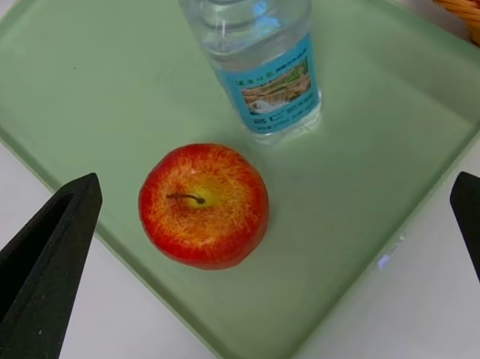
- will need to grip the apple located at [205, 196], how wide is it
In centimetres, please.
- Around 7.5 centimetres across.
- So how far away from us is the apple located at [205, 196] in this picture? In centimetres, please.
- It's about 26.6 centimetres away.
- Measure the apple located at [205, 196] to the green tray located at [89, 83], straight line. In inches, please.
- Straight line: 7.2 inches.
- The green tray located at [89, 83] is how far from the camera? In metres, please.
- The depth is 0.381 metres.
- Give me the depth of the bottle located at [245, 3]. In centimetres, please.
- Around 20.3 centimetres.
